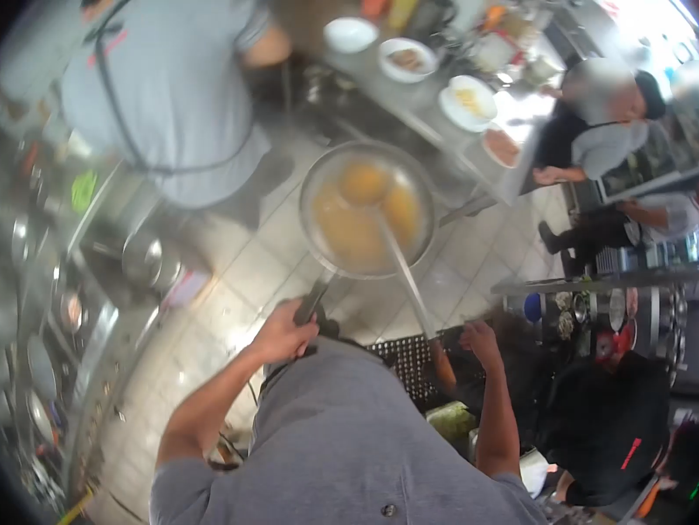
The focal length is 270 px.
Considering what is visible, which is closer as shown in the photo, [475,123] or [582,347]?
[475,123]

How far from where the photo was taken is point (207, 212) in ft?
4.171

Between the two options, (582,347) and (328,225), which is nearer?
(328,225)

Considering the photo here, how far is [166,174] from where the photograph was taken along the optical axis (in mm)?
543

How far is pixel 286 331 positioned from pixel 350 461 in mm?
237

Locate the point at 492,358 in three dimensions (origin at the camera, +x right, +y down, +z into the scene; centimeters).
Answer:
(31.4, 21.3, 50.8)

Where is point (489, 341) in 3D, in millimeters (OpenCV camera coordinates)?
(324, 184, 547)

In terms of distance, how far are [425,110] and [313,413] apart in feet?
2.891

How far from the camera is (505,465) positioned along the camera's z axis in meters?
0.302

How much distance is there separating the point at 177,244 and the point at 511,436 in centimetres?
148.6

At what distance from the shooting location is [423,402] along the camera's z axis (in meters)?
1.477

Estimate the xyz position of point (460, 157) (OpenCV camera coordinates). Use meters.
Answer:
(0.350, -0.334, 0.755)

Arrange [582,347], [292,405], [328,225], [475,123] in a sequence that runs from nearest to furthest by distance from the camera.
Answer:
[292,405]
[328,225]
[475,123]
[582,347]

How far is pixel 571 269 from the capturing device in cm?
177.7

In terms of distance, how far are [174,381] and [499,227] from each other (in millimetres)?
2389

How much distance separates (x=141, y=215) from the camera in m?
0.941

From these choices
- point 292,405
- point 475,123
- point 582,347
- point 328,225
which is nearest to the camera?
point 292,405

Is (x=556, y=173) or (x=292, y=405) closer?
(x=292, y=405)

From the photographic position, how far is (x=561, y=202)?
1.714m

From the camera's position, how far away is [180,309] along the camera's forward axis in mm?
1320

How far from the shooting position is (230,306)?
1.445 meters

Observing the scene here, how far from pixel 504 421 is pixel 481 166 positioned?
27.44 inches

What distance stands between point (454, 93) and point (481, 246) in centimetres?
111.2
